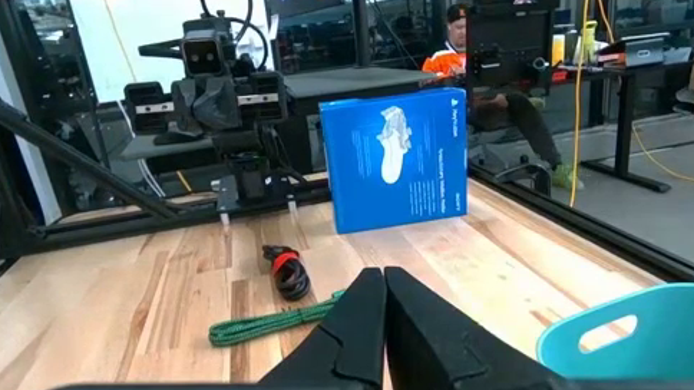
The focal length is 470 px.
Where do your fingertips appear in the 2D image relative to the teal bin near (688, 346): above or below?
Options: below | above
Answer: above
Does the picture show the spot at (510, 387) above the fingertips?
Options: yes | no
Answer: no
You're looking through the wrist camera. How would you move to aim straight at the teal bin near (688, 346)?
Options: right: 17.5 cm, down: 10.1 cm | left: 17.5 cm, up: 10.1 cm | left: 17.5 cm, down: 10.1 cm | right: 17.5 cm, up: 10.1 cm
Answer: right: 17.5 cm, down: 10.1 cm
